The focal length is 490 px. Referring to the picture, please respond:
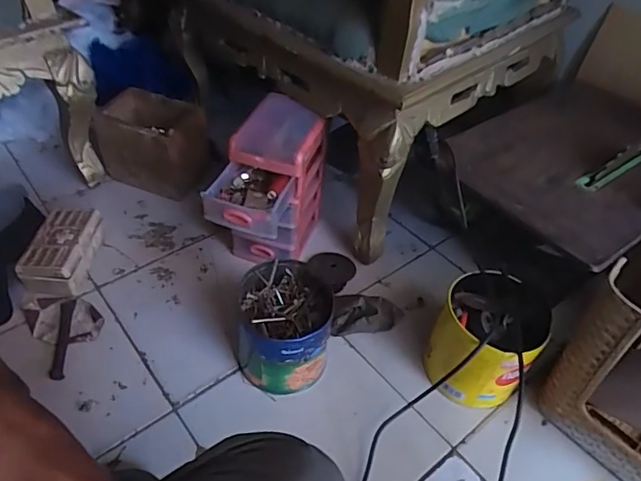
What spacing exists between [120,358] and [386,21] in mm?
667

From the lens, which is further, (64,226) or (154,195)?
(154,195)

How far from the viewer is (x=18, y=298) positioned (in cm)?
83.2

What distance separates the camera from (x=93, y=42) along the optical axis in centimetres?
106.4

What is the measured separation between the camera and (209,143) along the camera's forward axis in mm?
1150

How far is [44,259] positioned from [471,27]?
2.744ft

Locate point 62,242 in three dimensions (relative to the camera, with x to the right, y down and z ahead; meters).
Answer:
(-0.453, 0.004, 0.839)

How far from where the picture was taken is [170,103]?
99.8cm

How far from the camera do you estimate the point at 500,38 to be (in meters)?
0.88

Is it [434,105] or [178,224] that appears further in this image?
[178,224]

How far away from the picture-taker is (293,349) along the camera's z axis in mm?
677

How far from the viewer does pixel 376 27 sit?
754mm

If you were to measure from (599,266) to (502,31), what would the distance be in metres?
0.46

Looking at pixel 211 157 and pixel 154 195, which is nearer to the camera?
pixel 154 195

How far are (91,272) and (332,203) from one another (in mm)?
486

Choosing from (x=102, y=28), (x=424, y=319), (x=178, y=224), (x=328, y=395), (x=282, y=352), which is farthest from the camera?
(x=102, y=28)

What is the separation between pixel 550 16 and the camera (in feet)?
3.23

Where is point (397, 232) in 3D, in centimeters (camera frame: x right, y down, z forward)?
(16.2, -1.6, 105.5)

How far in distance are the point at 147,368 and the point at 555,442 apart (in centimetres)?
63.0

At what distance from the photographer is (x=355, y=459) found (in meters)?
0.73

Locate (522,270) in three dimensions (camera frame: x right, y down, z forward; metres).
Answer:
(0.376, 0.056, 0.949)

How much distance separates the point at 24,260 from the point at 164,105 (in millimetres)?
414

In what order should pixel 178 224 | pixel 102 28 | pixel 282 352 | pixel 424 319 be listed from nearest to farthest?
pixel 282 352 < pixel 424 319 < pixel 178 224 < pixel 102 28
